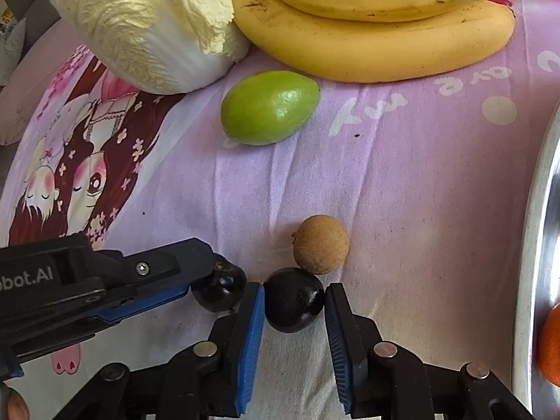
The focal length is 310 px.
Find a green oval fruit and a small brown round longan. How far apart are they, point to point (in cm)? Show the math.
Green oval fruit: pixel (269, 106), depth: about 14.6 cm
Small brown round longan: pixel (321, 244), depth: about 12.6 cm
Gap across the image: about 6.9 cm
Depth gap = 14.6 - 12.6 = 2.0 cm
Total distance = sqrt(gap across the image^2 + depth gap^2) = sqrt(6.9^2 + 2.0^2) = 7.2 cm
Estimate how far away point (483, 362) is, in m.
0.098
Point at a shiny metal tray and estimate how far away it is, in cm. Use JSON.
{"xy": [551, 208], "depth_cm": 8.5}
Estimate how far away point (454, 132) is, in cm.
13.1
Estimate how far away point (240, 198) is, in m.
0.167
